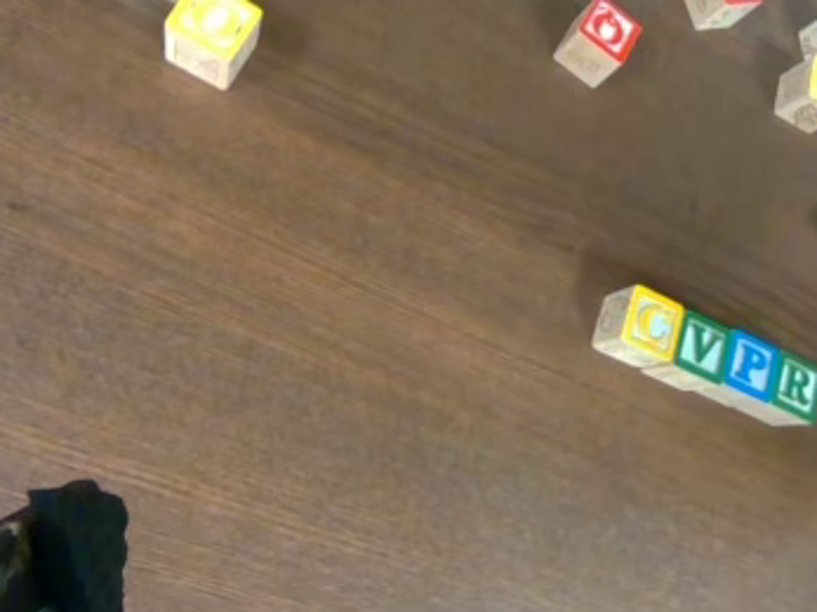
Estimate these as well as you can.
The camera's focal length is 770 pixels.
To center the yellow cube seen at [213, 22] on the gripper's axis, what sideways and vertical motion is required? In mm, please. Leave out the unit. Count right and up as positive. -121, 17
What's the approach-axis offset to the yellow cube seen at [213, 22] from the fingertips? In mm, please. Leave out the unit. 261
